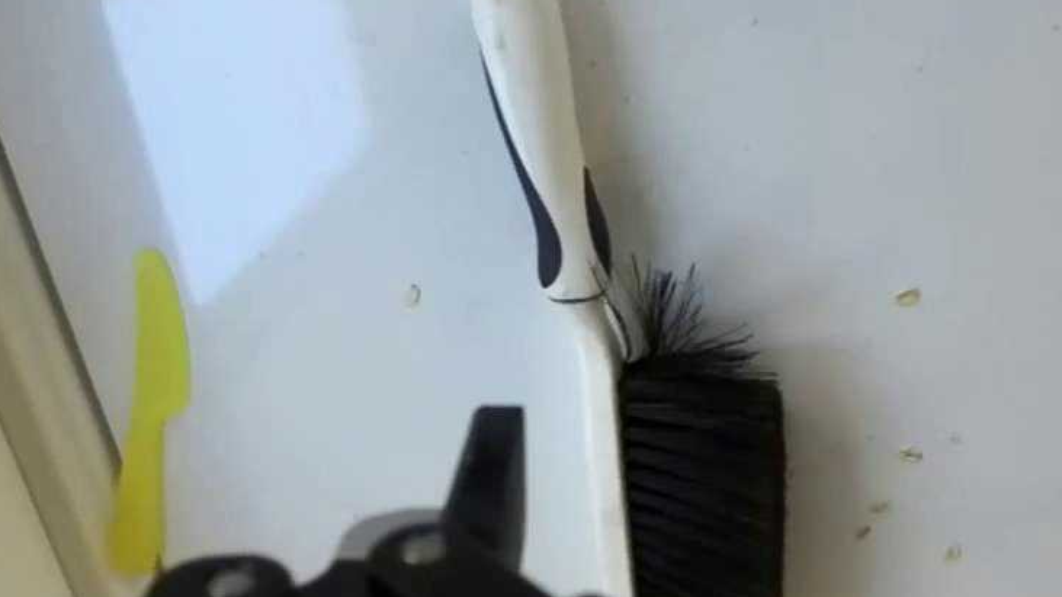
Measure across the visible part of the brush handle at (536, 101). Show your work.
Physical size ≈ 2.4 cm
Edges: (497, 111), (571, 94)
Size in pixels = sqrt((571 - 497)^2 + (111 - 94)^2) = 76 px
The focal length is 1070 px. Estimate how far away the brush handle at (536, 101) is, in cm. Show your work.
Depth = focal length * physical size / size in pixels = 1070 * 2.4 / 76 = 33.8 cm
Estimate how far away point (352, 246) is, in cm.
38.5
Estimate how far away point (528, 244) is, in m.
0.372
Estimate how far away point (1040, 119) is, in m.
0.327
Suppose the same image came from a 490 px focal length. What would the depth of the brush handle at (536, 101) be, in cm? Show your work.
Depth = focal length * physical size / size in pixels = 490 * 2.4 / 76 = 15.5 cm
